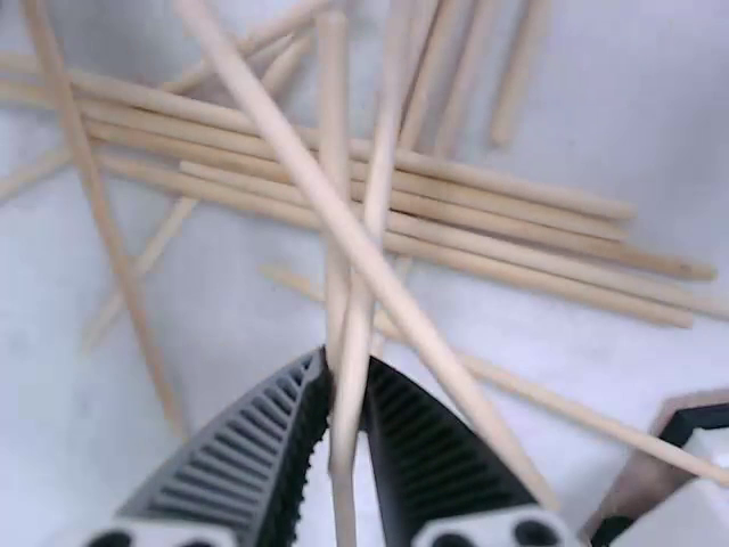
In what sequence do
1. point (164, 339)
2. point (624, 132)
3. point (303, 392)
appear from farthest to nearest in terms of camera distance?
1. point (164, 339)
2. point (624, 132)
3. point (303, 392)

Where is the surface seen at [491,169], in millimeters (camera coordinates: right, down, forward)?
(37, -31, 151)

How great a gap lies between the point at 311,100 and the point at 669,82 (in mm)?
98

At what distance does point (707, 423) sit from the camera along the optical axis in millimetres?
168

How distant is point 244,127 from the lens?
5.98 inches

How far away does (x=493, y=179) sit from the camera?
15.1 cm

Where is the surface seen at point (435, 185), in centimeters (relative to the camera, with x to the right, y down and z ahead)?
(2.1, -2.7, 15.3)

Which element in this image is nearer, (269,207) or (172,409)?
(269,207)

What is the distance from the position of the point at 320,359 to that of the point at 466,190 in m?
0.067

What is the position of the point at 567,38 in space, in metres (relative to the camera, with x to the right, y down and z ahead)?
(0.054, -0.062, 0.137)

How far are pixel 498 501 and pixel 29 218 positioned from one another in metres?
0.179

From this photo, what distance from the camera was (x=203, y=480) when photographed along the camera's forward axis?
88 millimetres

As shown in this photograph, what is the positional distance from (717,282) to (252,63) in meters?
0.153

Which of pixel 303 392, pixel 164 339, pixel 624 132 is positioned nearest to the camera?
pixel 303 392

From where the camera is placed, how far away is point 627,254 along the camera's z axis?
15.7 centimetres

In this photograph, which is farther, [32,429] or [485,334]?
[32,429]

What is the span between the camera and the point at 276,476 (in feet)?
0.295

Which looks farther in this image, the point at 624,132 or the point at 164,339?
the point at 164,339

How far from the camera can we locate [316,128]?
0.493 ft

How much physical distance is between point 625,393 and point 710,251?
0.175ft

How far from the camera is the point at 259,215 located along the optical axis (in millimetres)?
165

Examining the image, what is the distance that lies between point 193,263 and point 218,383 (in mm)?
47

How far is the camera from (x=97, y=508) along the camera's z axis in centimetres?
23.0
